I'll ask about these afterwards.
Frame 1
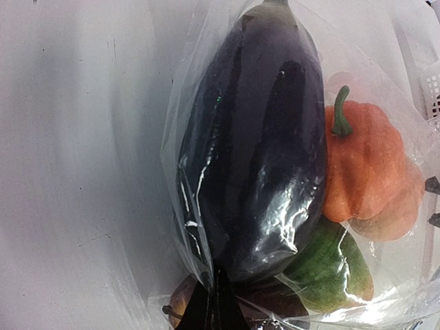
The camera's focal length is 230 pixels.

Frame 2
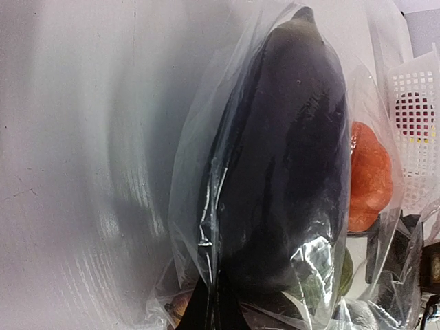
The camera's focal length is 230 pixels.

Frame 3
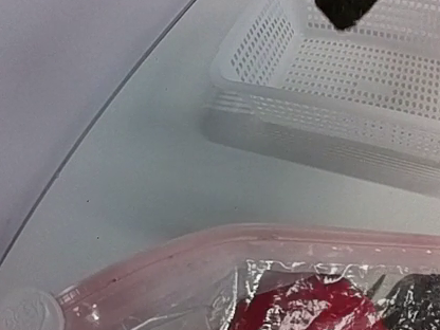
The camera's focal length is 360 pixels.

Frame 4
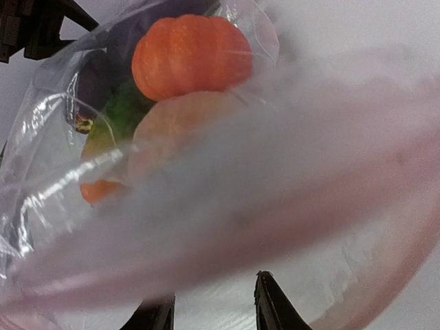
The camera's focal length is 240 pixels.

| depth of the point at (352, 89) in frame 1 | 21.9 centimeters |
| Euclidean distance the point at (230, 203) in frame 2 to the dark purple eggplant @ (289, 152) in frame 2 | 3.1 centimeters |
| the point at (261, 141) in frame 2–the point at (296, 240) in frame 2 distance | 4.2 centimeters |
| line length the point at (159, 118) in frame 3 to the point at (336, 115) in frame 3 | 28.0 centimeters |
